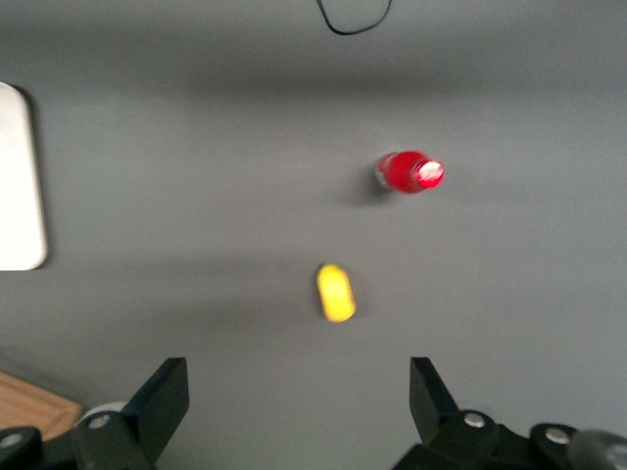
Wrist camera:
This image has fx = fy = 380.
Give me the depth of the spot at pixel (438, 348). (in cm) Tell me briefly.
Around 59.4 cm.
Depth of the spot at pixel (409, 180) from the viewer, in cm? Tell me briefly.
About 39.1 cm.
Now find how far the spot at pixel (46, 16) is from the spot at pixel (479, 104). (in cm) Tell me briefly.
Roughly 59.6 cm.
Please report the distance between the lens and the spot at pixel (46, 16). (in cm) Answer in a sentence.
The spot at pixel (46, 16) sits about 49.4 cm away.
Tell me the distance from the viewpoint to the spot at pixel (231, 106). (in cm) Tell me briefly.
Roughly 52.1 cm.
